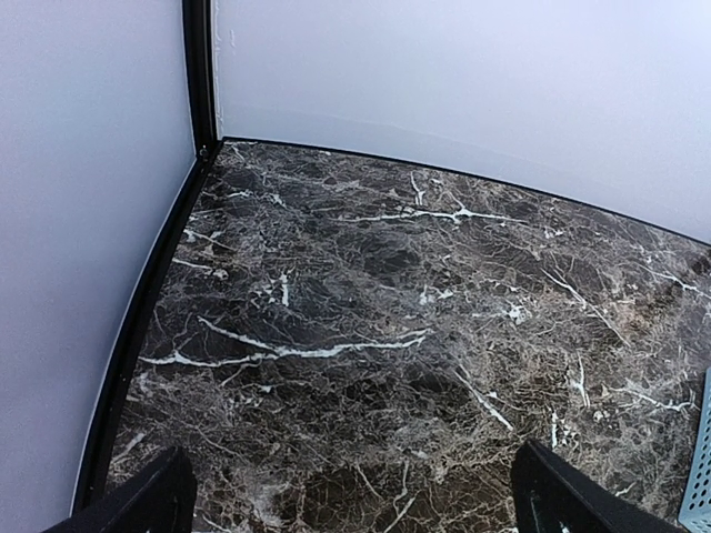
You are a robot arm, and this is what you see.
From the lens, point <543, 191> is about 601 mm away.
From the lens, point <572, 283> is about 459 mm away.
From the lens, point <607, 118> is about 476 mm away.
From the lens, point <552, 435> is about 327 mm away.
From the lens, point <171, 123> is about 435 mm away.
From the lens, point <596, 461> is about 312 mm away.
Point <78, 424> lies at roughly 268 mm from the camera.
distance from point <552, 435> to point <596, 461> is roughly 67 mm
